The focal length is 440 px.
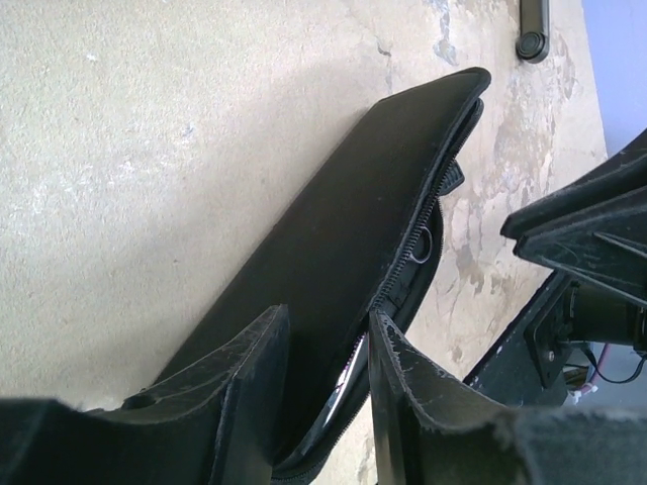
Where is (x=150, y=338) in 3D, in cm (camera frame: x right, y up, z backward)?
(-7.4, -4.1, -18.9)

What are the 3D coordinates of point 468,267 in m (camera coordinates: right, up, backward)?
(0.120, -0.021, -0.351)

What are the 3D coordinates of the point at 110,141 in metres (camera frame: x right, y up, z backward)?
(-0.086, 0.041, -0.182)

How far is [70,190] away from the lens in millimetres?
172

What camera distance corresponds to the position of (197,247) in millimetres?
204

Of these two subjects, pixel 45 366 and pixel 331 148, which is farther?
pixel 331 148

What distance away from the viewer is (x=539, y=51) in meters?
0.404

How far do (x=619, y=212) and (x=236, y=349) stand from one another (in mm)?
186

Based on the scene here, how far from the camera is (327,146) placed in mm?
256

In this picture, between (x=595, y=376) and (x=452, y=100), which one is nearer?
(x=452, y=100)

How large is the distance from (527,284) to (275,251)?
31.4 centimetres

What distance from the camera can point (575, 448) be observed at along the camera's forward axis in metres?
0.030

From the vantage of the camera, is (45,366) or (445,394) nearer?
(445,394)

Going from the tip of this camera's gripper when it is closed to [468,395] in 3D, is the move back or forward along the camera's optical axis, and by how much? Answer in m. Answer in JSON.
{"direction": "back", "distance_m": 0.073}

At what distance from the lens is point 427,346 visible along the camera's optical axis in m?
0.312

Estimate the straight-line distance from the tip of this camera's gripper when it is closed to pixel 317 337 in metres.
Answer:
0.007

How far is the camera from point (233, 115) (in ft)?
0.714

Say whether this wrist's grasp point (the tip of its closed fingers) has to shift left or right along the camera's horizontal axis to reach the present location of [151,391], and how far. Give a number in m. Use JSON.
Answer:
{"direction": "left", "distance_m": 0.032}

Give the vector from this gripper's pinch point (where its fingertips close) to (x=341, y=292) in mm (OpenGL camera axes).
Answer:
(5, 8, -8)

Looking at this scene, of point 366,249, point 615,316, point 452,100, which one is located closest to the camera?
point 366,249

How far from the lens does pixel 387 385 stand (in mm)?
85

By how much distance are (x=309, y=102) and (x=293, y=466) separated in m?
0.190

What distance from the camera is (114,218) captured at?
0.182 meters

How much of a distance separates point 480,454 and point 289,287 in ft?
0.457

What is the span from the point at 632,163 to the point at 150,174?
8.99 inches

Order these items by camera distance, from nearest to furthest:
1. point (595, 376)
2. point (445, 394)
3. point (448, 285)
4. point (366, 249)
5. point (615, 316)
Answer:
point (445, 394), point (366, 249), point (448, 285), point (615, 316), point (595, 376)

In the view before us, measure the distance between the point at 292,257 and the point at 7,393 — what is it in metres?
0.113
